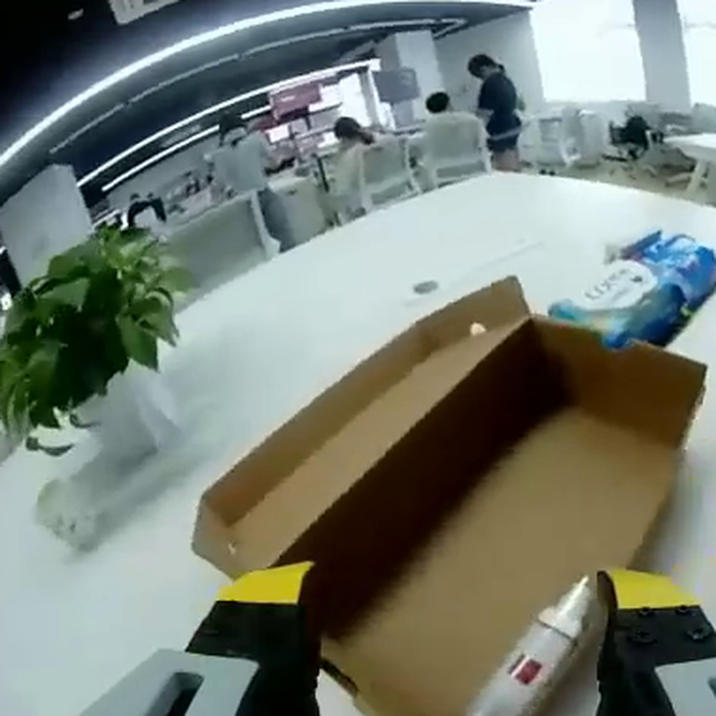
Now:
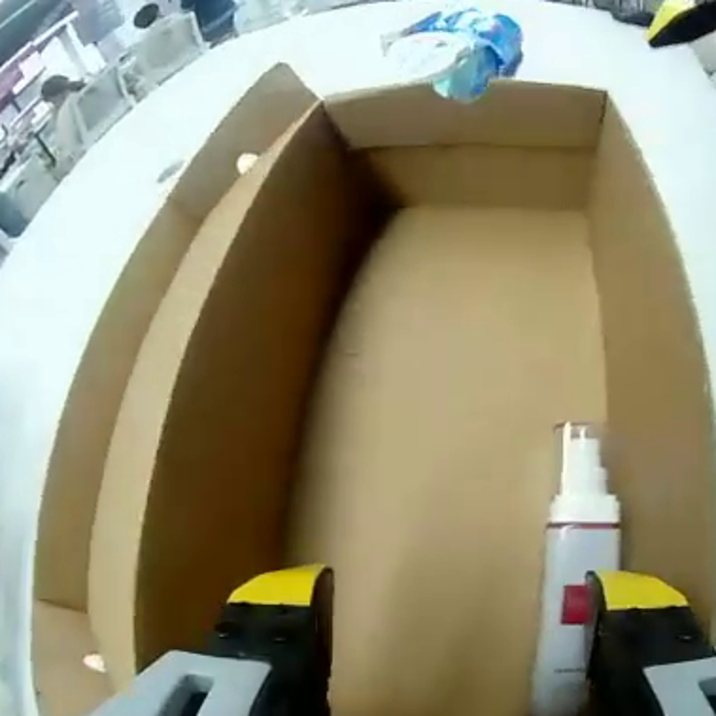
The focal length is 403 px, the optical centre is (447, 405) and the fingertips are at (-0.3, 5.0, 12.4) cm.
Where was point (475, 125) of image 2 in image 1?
[619, 369]
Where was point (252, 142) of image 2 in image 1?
[484, 318]
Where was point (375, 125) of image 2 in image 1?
[559, 346]
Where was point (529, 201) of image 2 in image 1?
[647, 432]
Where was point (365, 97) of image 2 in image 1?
[557, 325]
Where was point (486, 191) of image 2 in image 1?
[620, 415]
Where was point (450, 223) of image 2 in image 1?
[591, 429]
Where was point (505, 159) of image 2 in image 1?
[635, 398]
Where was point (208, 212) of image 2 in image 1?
[441, 346]
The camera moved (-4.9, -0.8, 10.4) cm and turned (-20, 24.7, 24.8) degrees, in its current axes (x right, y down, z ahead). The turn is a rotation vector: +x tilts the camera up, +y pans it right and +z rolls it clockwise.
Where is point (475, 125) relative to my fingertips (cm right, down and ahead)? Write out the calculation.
Match in image 1: (619, 369)
Lens distortion: too large to triangulate
Depth by eye ≈ 17.5 cm
Right of the camera ≈ 1.5 cm
Down from the camera ≈ -14.8 cm
From the fingertips = (right, down, depth) - fingertips = (1.5, -14.8, 17.5) - (-0.3, 5.0, 12.4) = (1.8, -19.8, 5.1) cm
Is that point where the fingertips would close? no
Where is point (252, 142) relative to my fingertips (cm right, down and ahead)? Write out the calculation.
Match in image 1: (484, 318)
Lens distortion: too large to triangulate
Depth by eye ≈ 18.1 cm
Right of the camera ≈ -11.7 cm
Down from the camera ≈ -15.7 cm
From the fingertips = (right, down, depth) - fingertips = (-11.7, -15.7, 18.1) - (-0.3, 5.0, 12.4) = (-11.4, -20.7, 5.7) cm
Is that point where the fingertips would close? no
